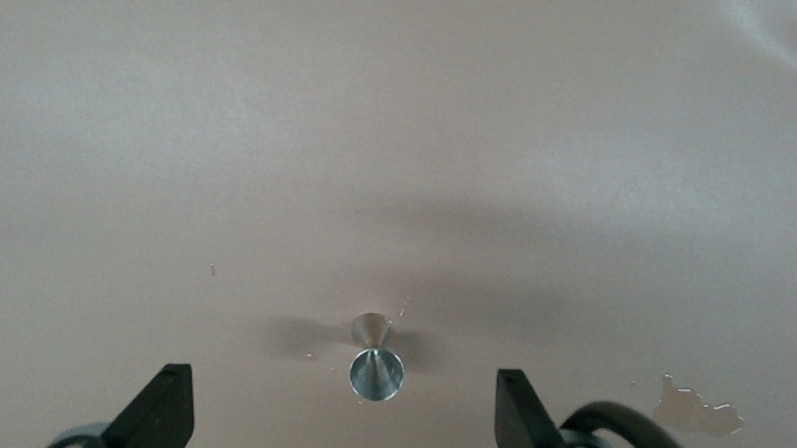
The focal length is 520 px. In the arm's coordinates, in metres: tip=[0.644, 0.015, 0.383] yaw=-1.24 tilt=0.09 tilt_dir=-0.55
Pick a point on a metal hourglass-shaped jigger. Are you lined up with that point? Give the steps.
Metal hourglass-shaped jigger: at (377, 372)
Where the gripper would land: (343, 246)
Error right in the image ≈ 0.028 m
Error up in the image ≈ -0.105 m
Image right, in the arm's axes = (cos(yaw), sin(yaw)) = (cos(-1.24), sin(-1.24)) = (0.325, -0.946)
Image up, in the arm's axes = (-sin(yaw), cos(yaw)) = (0.946, 0.325)
Move = error right × image right + error up × image up = 0.028 × (0.325, -0.946) + (-0.105) × (0.946, 0.325) = (-0.090, -0.061) m
New position = tip + move = (0.644, 0.015) + (-0.090, -0.061) = (0.554, -0.046) m
Distance to move = √((-0.090)² + (-0.061)²) = 0.109 m
Lined up (within 0.02 m)? 0.109 ≥ 0.02, so no
